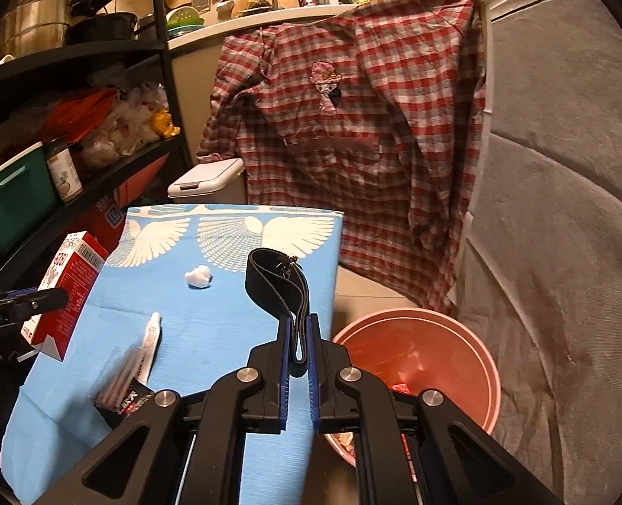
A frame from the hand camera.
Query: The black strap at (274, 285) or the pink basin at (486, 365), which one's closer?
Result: The black strap
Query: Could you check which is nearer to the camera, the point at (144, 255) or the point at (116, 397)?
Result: The point at (116, 397)
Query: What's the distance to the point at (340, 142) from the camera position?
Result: 636 mm
